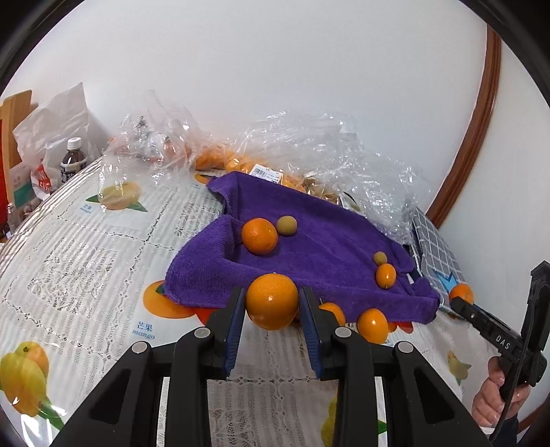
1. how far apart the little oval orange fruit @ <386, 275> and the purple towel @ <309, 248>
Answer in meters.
0.119 m.
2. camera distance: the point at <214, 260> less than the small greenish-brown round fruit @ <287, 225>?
Yes.
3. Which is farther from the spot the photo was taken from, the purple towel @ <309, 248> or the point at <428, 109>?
The point at <428, 109>.
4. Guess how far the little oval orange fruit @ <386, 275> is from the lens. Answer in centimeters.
26.6 cm.
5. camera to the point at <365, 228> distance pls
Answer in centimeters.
38.1 cm.
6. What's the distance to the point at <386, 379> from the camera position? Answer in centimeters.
6.1 cm.
